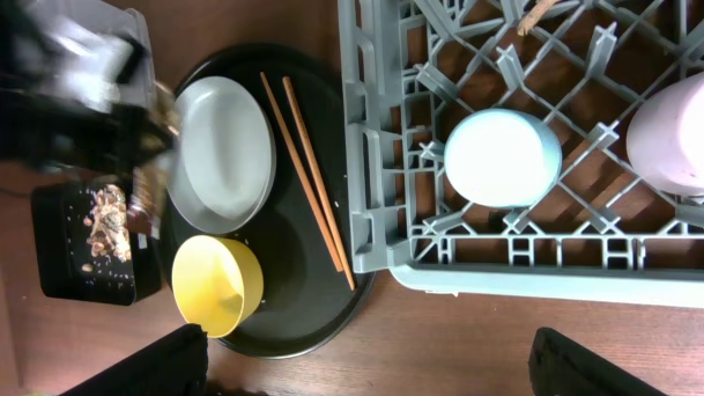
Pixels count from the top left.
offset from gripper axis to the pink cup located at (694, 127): 15.7 cm to the right and 3.2 cm up
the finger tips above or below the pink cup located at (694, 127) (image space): below
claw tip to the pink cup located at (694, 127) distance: 19.3 cm
